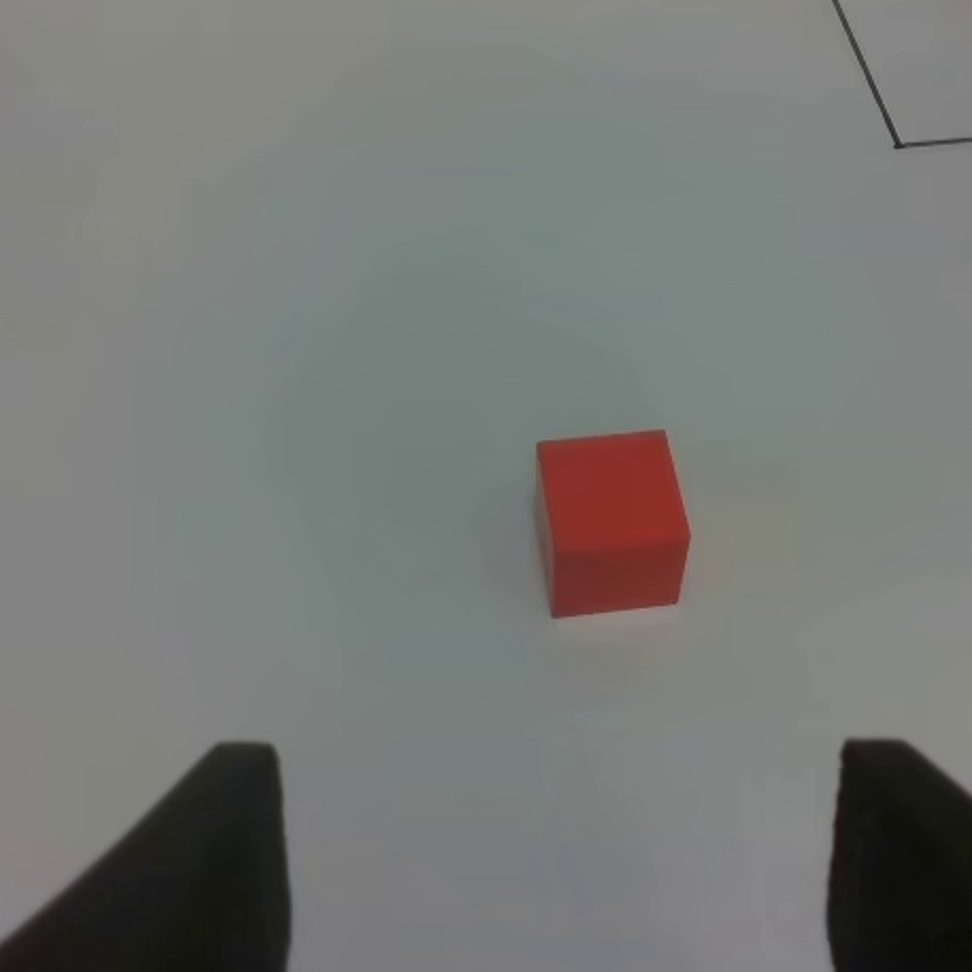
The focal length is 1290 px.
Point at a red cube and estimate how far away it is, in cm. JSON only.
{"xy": [609, 522], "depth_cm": 35.2}
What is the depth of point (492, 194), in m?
0.51
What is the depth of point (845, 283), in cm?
47.3
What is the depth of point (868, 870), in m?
0.11
